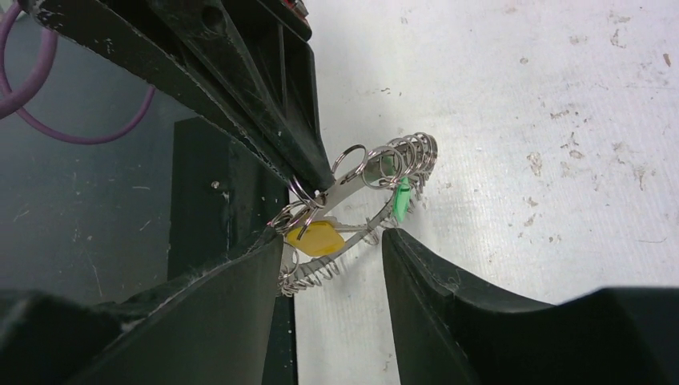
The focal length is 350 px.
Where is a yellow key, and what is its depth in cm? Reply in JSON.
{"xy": [321, 241], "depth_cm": 17.0}
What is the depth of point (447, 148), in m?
0.319
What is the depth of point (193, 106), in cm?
14.1
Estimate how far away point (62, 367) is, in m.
0.036
